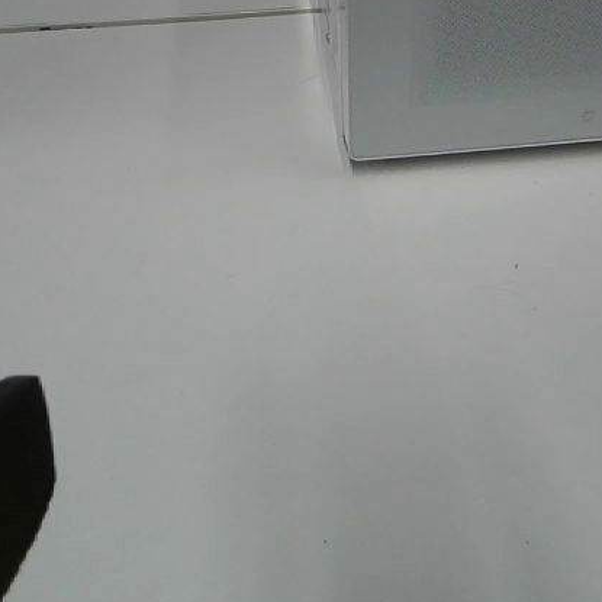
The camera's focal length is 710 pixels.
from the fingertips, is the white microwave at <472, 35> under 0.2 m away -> No
